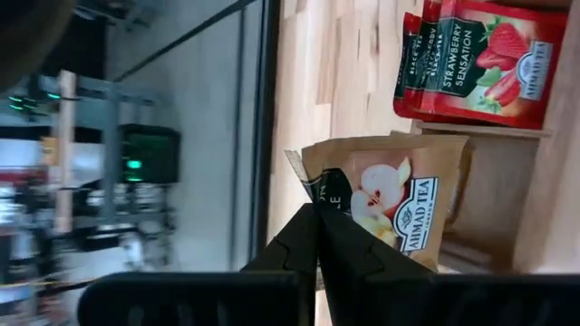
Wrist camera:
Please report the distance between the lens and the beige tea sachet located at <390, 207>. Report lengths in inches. 4.3
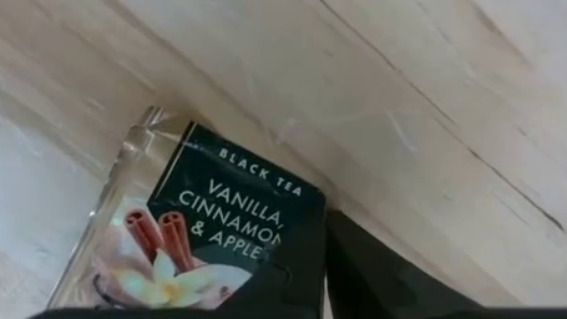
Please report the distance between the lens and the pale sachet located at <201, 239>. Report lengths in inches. 3.9
